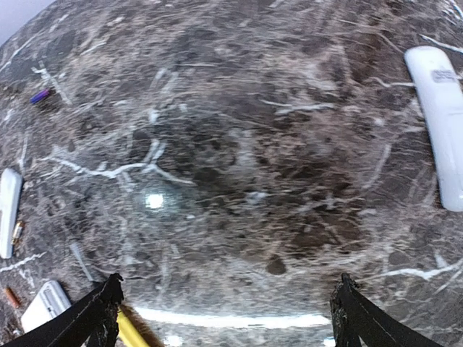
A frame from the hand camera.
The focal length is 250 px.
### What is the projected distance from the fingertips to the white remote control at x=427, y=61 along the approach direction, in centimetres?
Roughly 11.2 centimetres ahead of the tips.

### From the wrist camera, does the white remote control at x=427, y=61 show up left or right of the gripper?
Looks like right.

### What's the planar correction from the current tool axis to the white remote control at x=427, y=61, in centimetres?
Move the gripper 17.2 centimetres to the right and 11.1 centimetres up.

